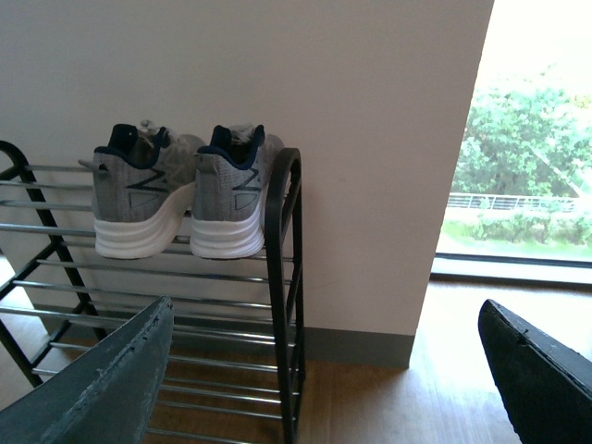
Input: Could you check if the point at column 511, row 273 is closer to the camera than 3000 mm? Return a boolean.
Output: True
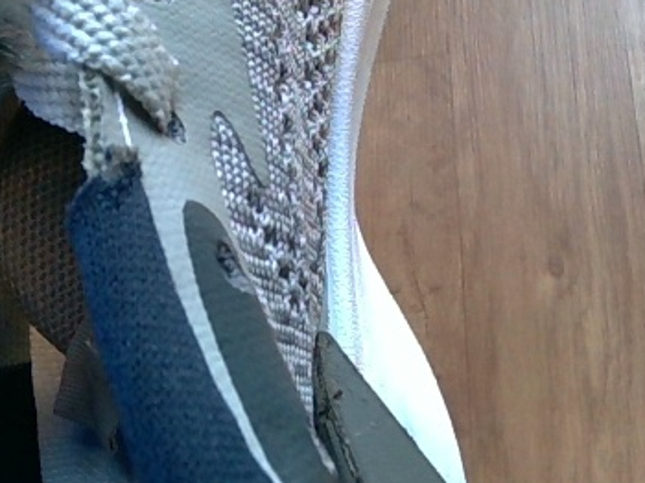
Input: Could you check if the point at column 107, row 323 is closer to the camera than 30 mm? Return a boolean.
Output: False
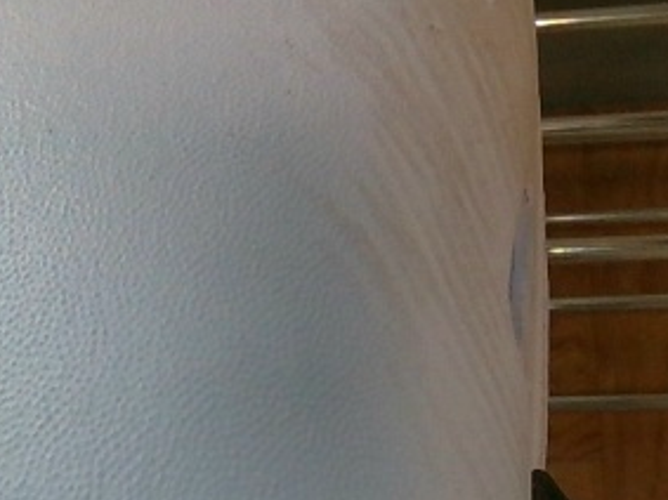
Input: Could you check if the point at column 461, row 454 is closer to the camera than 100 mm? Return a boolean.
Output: True
